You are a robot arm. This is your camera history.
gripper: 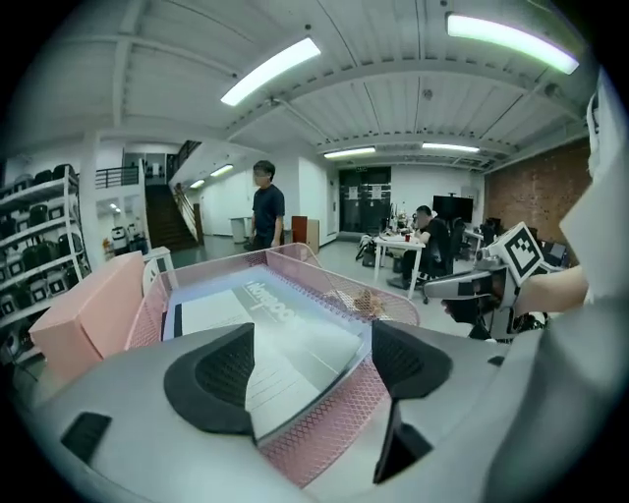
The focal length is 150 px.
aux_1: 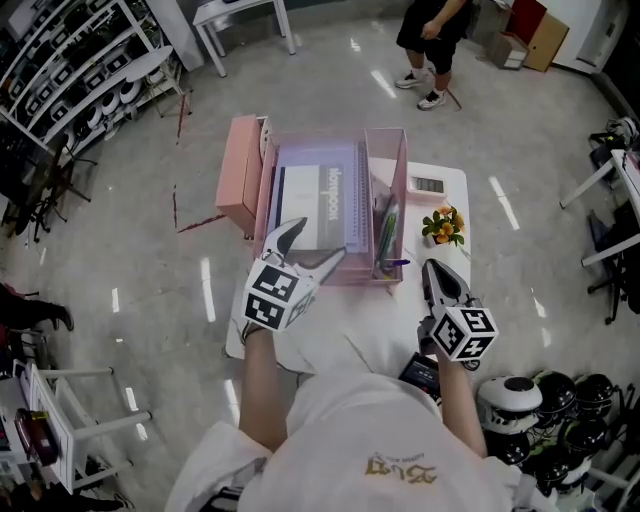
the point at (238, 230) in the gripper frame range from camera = 13.1 ft
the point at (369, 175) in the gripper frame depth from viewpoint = 15.0 ft
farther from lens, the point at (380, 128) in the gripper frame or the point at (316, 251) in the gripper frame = The point at (316, 251) in the gripper frame
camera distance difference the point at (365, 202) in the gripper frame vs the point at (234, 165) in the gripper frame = 3.2 ft
